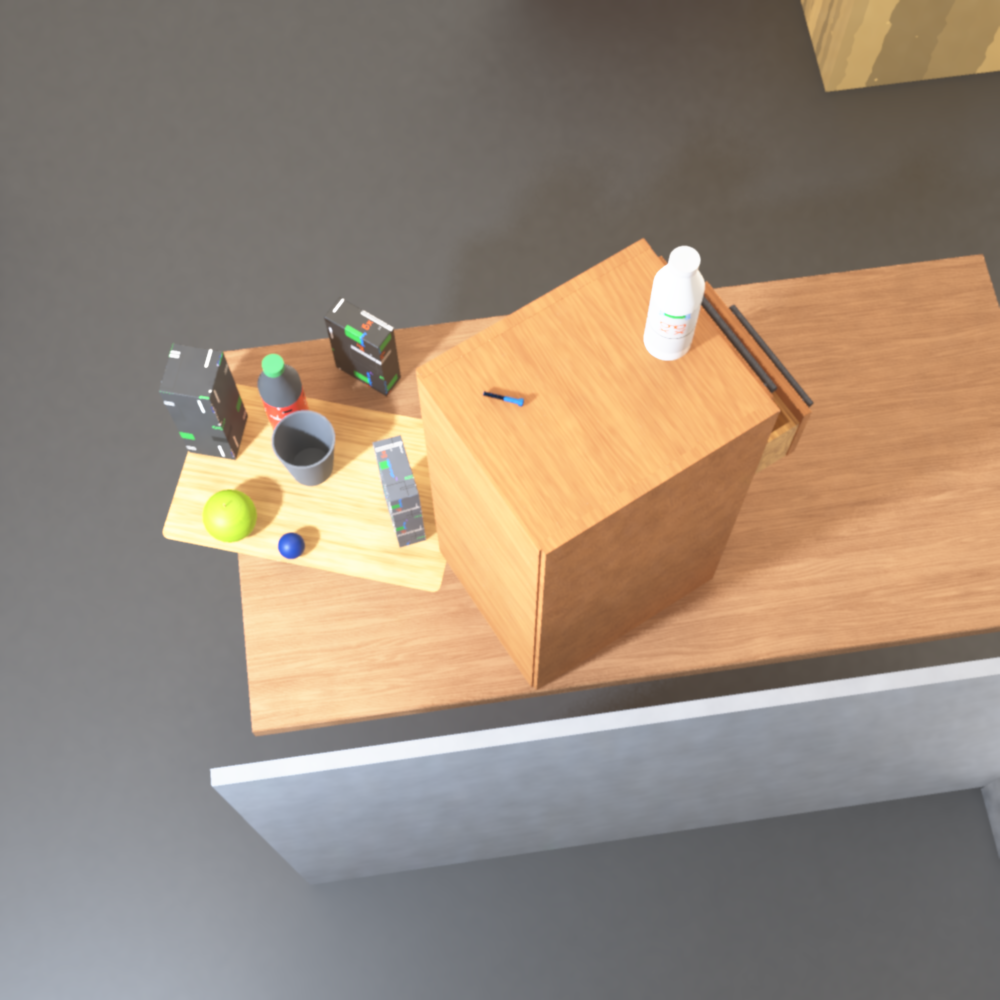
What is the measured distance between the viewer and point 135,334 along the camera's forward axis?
2.957 meters

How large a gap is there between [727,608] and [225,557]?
1.090 metres

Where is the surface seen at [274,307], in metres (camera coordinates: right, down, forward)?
(-0.459, -0.392, 2.978)

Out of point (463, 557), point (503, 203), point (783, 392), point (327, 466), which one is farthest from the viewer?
point (503, 203)

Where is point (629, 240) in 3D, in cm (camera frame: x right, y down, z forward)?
(26.9, -53.8, 303.2)

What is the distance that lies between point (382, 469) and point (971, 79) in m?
1.898

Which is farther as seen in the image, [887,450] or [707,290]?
[887,450]

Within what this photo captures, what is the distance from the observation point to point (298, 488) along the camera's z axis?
7.105ft

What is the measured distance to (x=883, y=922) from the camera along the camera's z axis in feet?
8.274

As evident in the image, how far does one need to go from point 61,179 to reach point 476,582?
5.351 feet

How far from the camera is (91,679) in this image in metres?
2.691

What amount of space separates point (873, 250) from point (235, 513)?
1.578 meters

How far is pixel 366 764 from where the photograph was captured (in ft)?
5.647

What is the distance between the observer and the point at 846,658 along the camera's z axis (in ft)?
8.848

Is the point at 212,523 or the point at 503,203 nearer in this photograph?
the point at 212,523

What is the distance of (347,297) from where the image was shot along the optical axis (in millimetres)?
2986

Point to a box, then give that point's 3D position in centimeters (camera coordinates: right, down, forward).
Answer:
(363, 346), at (-19.6, -22.1, 210.1)

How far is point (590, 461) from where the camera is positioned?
5.132ft
